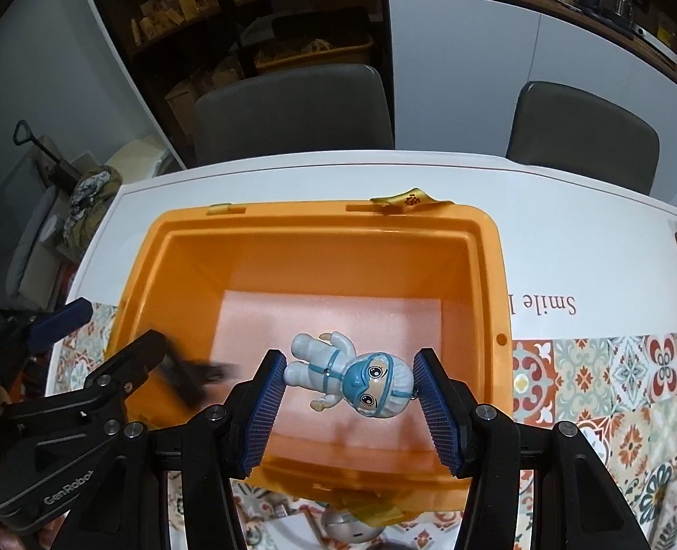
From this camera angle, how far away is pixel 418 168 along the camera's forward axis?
16.15 inches

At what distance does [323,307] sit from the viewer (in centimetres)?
31.6

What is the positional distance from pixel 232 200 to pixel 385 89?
1.882ft

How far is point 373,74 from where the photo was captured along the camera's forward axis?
397 millimetres

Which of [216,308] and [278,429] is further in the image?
[216,308]

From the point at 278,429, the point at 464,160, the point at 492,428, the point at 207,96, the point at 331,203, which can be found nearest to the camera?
the point at 492,428

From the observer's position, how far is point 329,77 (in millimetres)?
410

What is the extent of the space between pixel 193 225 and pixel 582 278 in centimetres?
45.8

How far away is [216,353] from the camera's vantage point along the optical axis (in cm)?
31.2

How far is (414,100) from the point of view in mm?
687

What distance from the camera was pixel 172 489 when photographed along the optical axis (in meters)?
0.244

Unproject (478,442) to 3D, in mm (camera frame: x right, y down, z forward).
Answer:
(36, 44, 61)

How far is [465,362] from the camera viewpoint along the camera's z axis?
7.17 inches

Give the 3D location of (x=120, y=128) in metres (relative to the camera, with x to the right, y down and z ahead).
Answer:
(-1.226, -0.821, 1.145)

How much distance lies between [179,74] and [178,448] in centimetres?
129.6

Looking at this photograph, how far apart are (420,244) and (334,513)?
25.0 centimetres

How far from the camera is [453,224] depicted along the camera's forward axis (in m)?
0.194

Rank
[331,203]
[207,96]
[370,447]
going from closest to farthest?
[331,203], [370,447], [207,96]

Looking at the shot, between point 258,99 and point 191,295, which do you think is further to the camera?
point 258,99

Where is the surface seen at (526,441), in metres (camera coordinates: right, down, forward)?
(0.051, 0.046, 0.059)

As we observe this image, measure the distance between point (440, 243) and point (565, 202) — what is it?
32.5 cm

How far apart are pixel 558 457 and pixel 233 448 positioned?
83mm

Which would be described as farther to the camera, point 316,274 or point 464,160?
point 464,160
